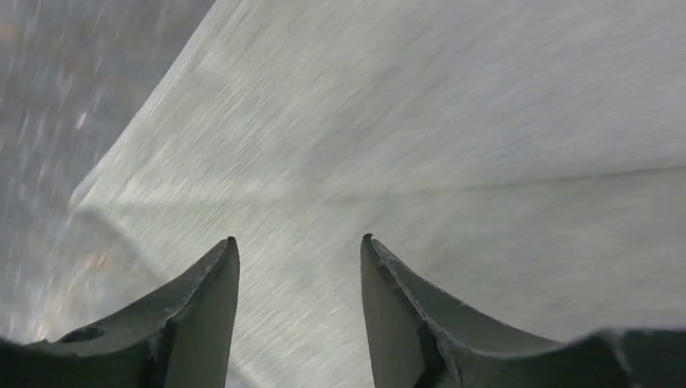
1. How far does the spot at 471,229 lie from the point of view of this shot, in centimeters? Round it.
19 cm
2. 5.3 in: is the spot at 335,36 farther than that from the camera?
Yep
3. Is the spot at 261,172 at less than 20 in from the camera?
Yep
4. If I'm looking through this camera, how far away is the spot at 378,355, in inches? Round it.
5 in
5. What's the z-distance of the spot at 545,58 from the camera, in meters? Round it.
0.19 m
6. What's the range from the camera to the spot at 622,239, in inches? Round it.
7 in
